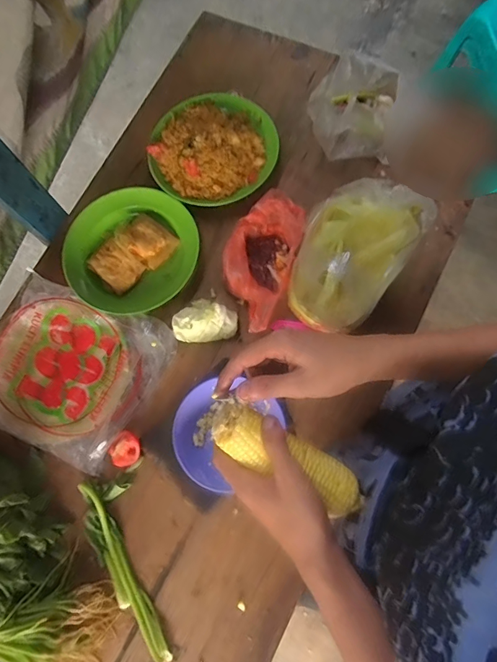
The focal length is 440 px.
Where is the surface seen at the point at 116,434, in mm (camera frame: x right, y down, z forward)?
(-192, 150, 633)

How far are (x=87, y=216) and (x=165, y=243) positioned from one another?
141mm

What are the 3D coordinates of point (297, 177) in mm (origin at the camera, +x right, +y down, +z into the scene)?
(88, -274, 777)

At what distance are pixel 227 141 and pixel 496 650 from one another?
732mm

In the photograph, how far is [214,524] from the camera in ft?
1.99

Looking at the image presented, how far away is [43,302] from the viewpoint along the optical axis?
0.70 m

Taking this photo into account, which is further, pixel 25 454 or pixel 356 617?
pixel 25 454

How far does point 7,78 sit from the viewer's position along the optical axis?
0.81 m

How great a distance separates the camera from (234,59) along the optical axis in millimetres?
903

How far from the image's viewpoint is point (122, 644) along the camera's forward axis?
574 mm

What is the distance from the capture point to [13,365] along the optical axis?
691mm

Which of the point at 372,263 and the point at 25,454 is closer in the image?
the point at 372,263

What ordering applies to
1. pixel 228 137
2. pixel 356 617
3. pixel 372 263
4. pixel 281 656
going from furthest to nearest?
1. pixel 281 656
2. pixel 228 137
3. pixel 372 263
4. pixel 356 617

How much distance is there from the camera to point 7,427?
66.5 centimetres

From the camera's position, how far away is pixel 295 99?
2.789 ft

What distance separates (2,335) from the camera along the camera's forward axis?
27.83 inches

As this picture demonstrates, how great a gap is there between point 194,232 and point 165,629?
1.894 ft

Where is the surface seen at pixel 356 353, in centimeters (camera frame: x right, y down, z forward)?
(9.4, 2.0, 38.0)

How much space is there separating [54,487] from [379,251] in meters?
0.57

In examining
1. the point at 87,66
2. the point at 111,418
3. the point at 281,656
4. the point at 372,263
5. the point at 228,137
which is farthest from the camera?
the point at 281,656

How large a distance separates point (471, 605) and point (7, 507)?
567mm

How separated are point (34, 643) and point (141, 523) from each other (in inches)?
7.04

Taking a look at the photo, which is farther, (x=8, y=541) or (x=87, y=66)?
(x=87, y=66)
